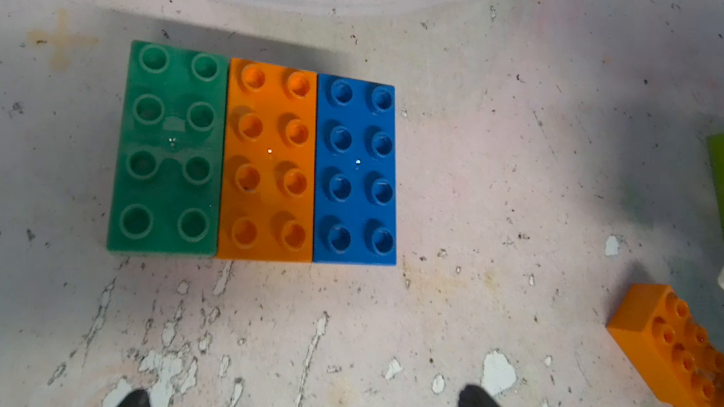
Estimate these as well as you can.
So, are my fingers currently right of the green brick seen at [168, 176]?
yep
Which horizontal direction in the frame should the gripper slide to get away from the blue brick seen at [356, 190]?
left
As the camera sees it, how much left or right, up or down, and forward or back does the blue brick seen at [356, 190] need to travel to get to the orange brick seen at [268, 149]? (in centimetres) Positive means right and up and forward.
(-3.1, 1.4, -0.7)
